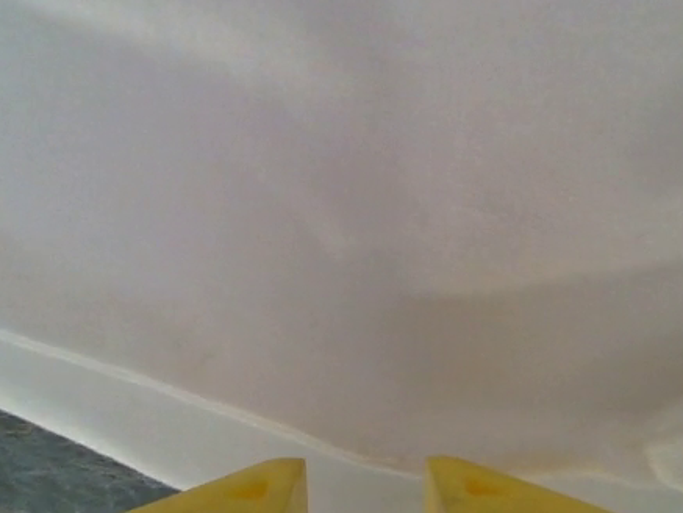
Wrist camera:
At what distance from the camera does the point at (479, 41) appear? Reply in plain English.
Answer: Approximately 91 mm.
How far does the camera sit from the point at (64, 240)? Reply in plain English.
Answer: I'd say 127 mm.
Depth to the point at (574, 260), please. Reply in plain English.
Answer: Roughly 97 mm.
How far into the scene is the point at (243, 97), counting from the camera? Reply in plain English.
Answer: About 105 mm.
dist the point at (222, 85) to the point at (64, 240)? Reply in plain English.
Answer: Looks like 50 mm.
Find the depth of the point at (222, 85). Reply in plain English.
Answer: 105 mm.
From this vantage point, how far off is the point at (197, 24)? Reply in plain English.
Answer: Looks like 103 mm.
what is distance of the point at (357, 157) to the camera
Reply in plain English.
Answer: 102 mm or so.
